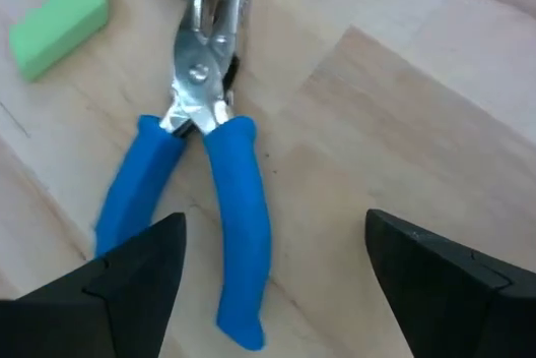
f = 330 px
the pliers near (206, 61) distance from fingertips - 6.6 cm.
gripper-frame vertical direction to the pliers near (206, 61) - Up.
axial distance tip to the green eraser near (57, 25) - 6.3 cm.
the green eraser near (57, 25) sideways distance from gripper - Left by 9.7 cm.
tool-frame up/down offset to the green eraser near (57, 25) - Up by 6.5 cm.
